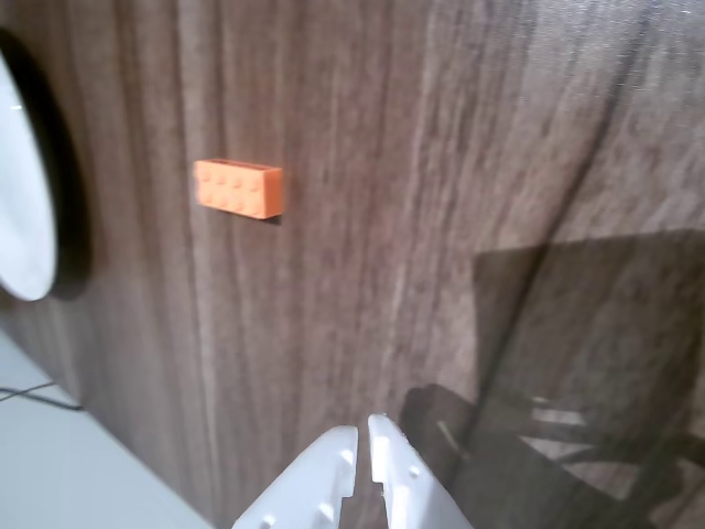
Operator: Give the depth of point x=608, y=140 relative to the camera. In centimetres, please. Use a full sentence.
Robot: The camera is separated from point x=608, y=140 by 8.5 centimetres.
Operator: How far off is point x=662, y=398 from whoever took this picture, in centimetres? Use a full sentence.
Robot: In camera coordinates, point x=662, y=398 has a depth of 9.5 centimetres.
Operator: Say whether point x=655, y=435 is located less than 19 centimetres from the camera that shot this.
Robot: yes
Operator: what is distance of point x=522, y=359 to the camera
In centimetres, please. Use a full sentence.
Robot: Point x=522, y=359 has a depth from the camera of 11.1 centimetres.
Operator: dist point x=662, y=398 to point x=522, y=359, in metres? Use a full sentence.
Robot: Measured in 3D, the distance from point x=662, y=398 to point x=522, y=359 is 0.032 metres.
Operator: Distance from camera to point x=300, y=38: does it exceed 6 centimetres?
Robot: yes
